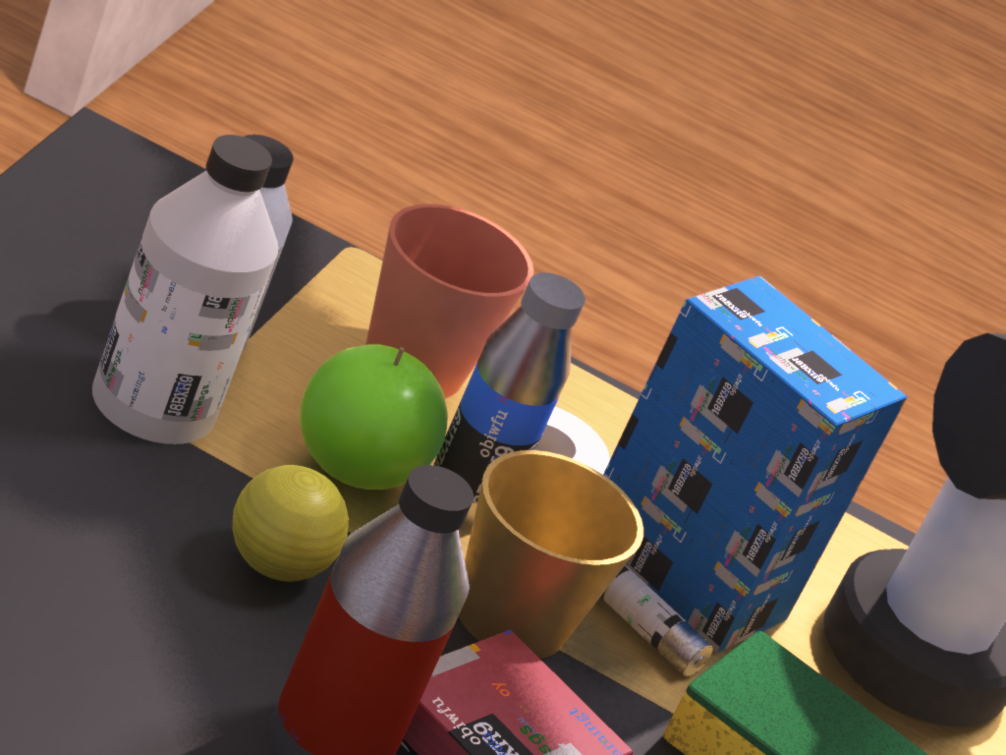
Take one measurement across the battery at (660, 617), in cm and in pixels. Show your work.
Actual span ≈ 2.1 cm
Opposite edges: (643, 637), (671, 607)
Span in the image = √((671 − 643)² + (637 − 607)²) = 41 px
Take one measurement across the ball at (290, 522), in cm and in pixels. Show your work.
Actual span ≈ 5.6 cm
Opposite edges: (264, 574), (316, 471)
Span in the image = √((316 − 264)² + (574 − 471)²) = 115 px
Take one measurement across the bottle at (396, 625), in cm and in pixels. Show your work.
Actual span ≈ 5.8 cm
Opposite edges: (322, 594), (443, 646)
Span in the image = √((443 − 322)² + (646 − 594)²) = 132 px
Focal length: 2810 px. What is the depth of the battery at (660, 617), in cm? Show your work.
Depth = focal length × actual span ÷ span in the image = 2810 × 2.1 ÷ 41 = 143.9 cm
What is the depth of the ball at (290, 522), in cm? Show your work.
Depth = focal length × actual span ÷ span in the image = 2810 × 5.6 ÷ 115 = 136.8 cm
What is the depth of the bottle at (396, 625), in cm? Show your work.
Depth = focal length × actual span ÷ span in the image = 2810 × 5.8 ÷ 132 = 123.5 cm
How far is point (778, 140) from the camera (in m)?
3.394
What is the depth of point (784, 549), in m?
1.432
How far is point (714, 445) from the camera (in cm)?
142.8
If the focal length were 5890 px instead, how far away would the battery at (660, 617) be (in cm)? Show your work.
Depth = focal length × actual span ÷ span in the image = 5890 × 2.1 ÷ 41 = 301.7 cm
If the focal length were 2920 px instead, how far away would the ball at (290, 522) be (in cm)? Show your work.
Depth = focal length × actual span ÷ span in the image = 2920 × 5.6 ÷ 115 = 142.2 cm
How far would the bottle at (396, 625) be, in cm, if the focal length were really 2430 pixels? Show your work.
Depth = focal length × actual span ÷ span in the image = 2430 × 5.8 ÷ 132 = 106.8 cm
